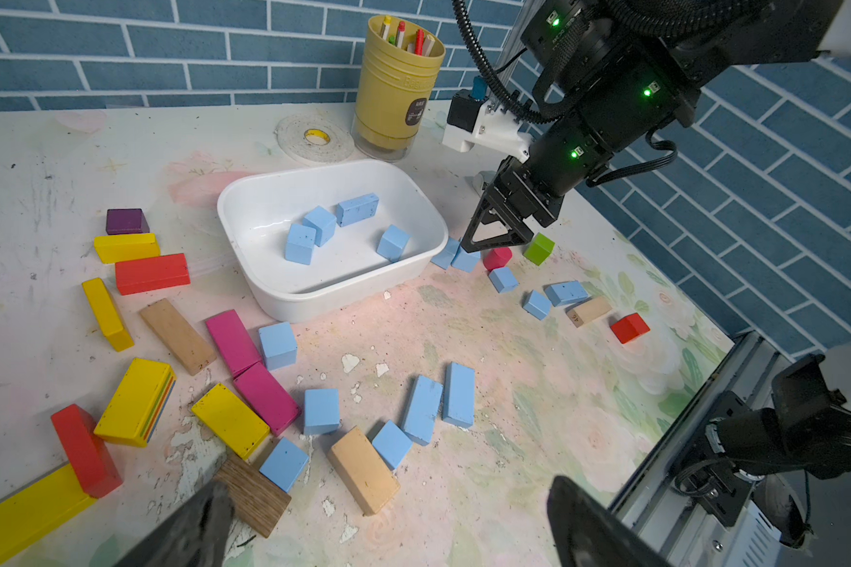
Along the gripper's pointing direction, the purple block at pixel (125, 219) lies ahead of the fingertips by 26.5 cm.
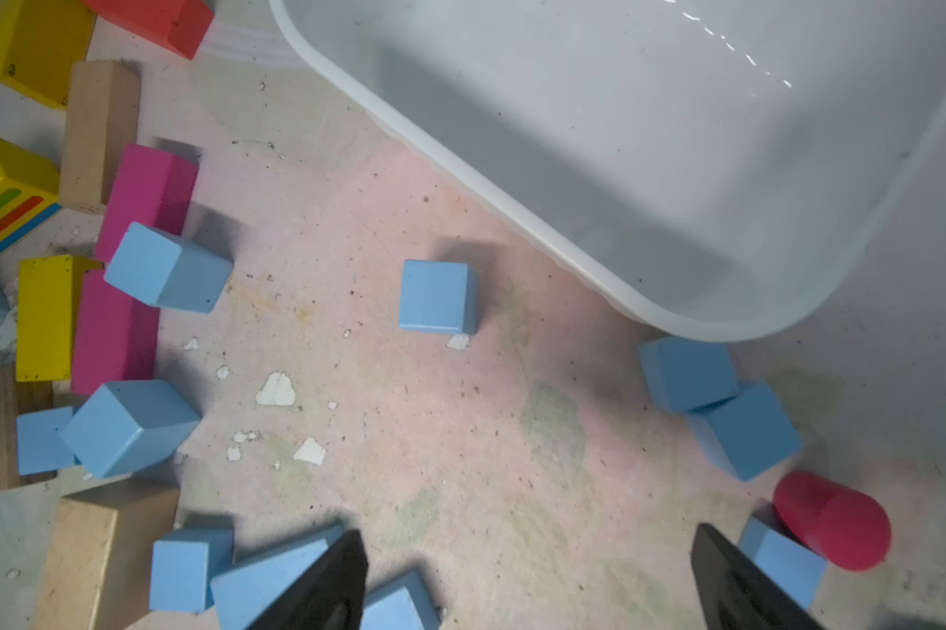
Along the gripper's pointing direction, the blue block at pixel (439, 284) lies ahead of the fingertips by 9.5 cm.
